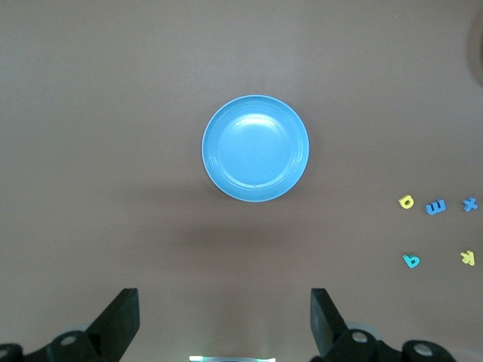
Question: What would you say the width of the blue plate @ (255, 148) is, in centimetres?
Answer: Roughly 19.9 cm.

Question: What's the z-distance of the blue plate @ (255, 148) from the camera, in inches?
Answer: Roughly 21.9 in.

